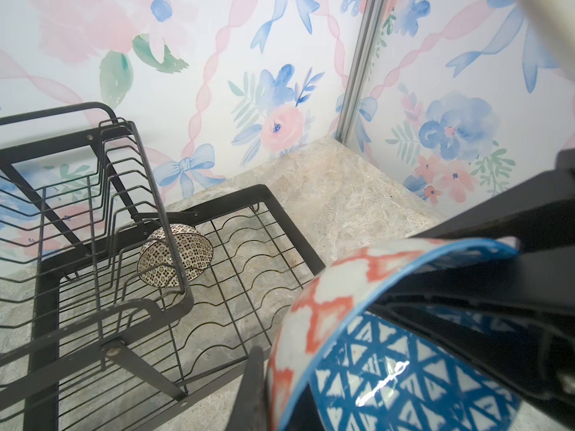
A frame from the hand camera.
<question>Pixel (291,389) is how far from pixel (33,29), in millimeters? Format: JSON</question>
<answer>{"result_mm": 477}</answer>
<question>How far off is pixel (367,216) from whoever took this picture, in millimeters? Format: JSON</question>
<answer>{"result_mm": 577}</answer>
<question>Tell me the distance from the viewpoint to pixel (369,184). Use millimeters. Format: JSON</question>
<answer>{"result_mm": 650}</answer>
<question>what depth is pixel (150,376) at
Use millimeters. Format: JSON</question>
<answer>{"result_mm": 200}</answer>
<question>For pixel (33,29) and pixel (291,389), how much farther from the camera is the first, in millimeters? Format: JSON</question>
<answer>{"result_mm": 232}</answer>
